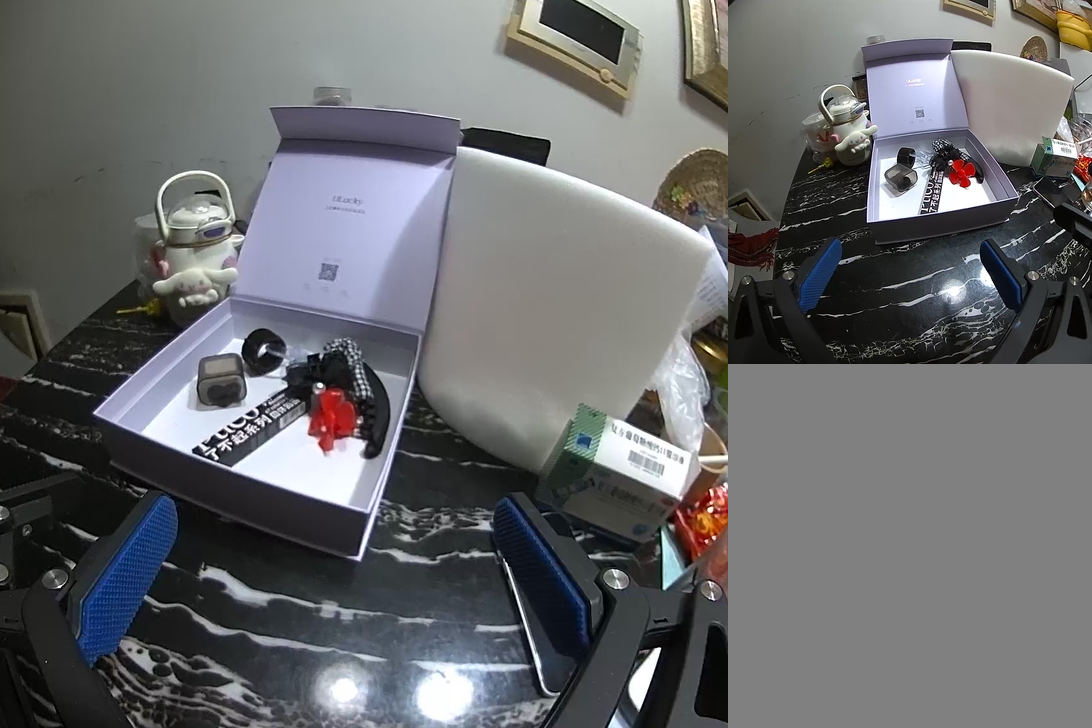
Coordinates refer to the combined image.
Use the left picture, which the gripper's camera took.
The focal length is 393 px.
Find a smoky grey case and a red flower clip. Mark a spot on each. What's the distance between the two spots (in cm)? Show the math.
Smoky grey case: pixel (220, 381), depth ≈ 34.5 cm
Red flower clip: pixel (331, 421), depth ≈ 32.6 cm
Gap in the image plane ≈ 10.5 cm
Depth gap = 34.5 - 32.6 = 1.9 cm
Distance = sqrt(gap in the image plane^2 + depth gap^2) = sqrt(10.5^2 + 1.9^2) = 10.7 cm
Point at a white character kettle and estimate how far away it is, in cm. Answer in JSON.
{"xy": [197, 251], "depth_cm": 40.4}
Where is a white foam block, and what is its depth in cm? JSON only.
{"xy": [554, 327], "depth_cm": 26.0}
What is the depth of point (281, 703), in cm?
16.7
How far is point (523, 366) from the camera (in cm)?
29.4
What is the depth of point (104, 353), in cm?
42.9
